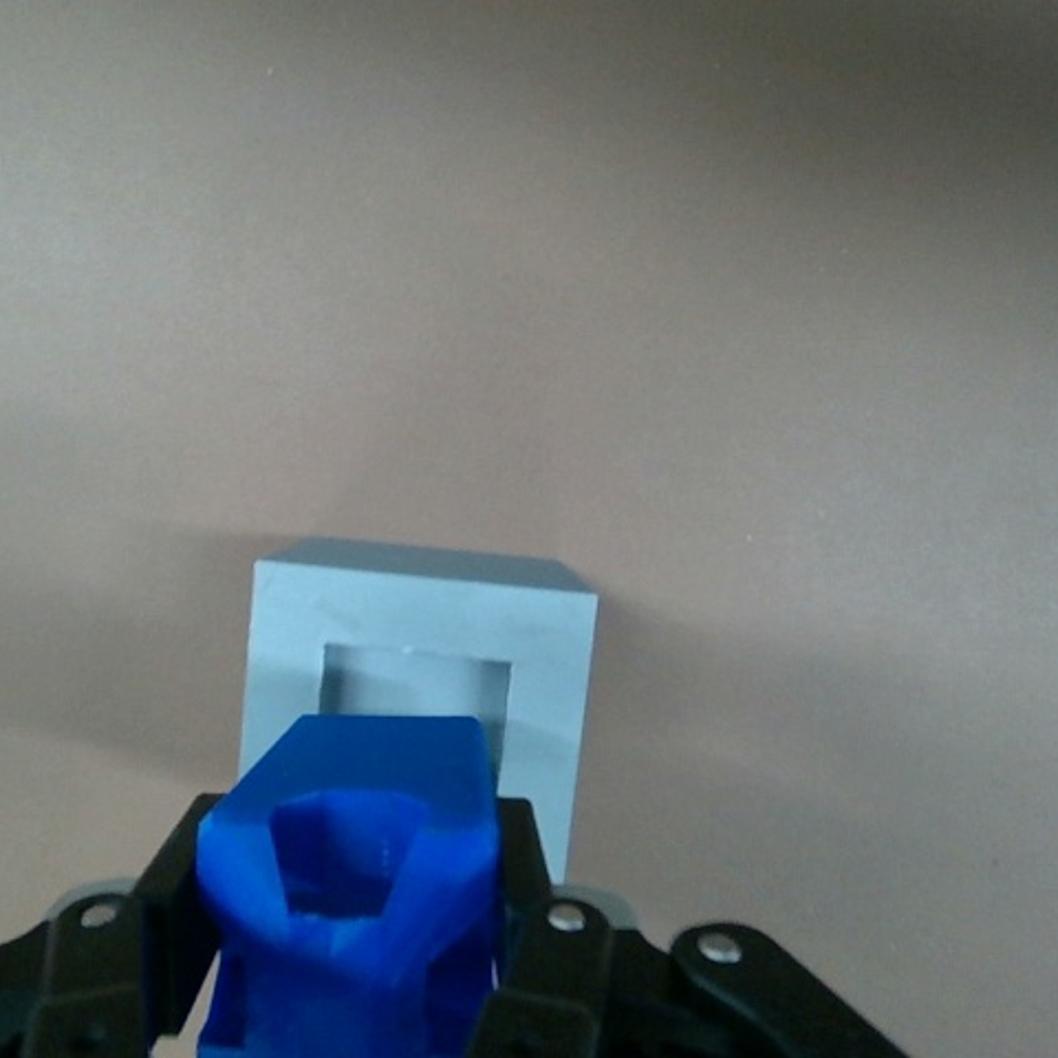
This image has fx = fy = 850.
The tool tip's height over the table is 15 centimetres.
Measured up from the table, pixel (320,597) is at 8 centimetres.
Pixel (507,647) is 8 centimetres above the table.
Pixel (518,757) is 8 centimetres above the table.
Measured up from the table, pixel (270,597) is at 8 centimetres.
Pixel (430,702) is 7 centimetres above the table.
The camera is 30 centimetres above the table.
